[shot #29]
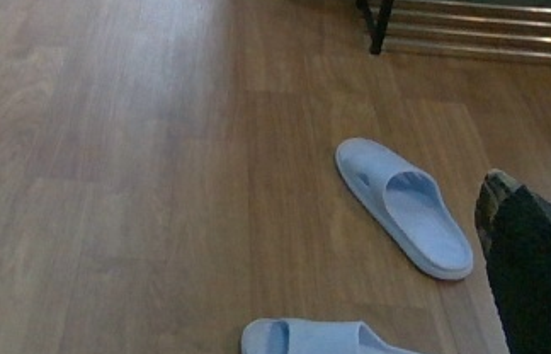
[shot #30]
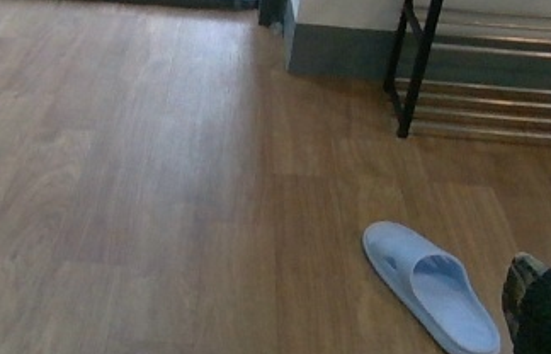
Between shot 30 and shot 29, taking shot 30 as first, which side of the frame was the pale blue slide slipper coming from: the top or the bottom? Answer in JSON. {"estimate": "the bottom"}
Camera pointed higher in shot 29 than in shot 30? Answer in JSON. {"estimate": "no"}
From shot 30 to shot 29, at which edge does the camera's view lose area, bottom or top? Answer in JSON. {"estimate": "top"}
